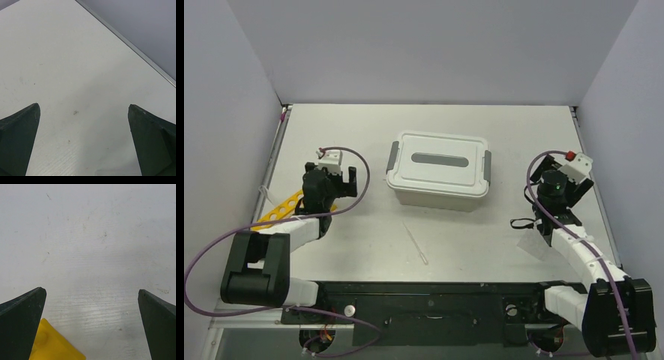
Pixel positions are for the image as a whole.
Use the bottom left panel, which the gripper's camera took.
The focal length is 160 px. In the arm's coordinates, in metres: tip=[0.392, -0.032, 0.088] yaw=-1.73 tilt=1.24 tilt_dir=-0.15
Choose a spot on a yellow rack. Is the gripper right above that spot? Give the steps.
Yellow rack: at (56, 346)
Going straight down, the gripper lands at: (95, 305)
Gap right in the picture: about -0.048 m
Gap up in the picture: about -0.052 m
Picture right, in the arm's axes = (cos(yaw), sin(yaw)) = (cos(-1.73), sin(-1.73)) = (-0.159, -0.987)
Picture up, in the arm's axes = (-sin(yaw), cos(yaw)) = (0.987, -0.159)
Move = gap right * picture right + gap up * picture up = -0.048 * (-0.159, -0.987) + (-0.052) * (0.987, -0.159) = (-0.044, 0.056) m
Goal = tip + move = (0.392, -0.032) + (-0.044, 0.056) = (0.348, 0.024) m
Length of the move = sqrt((-0.044)^2 + 0.056^2) = 0.071 m
Lined up (within 0.02 m)? 0.071 >= 0.02, so no
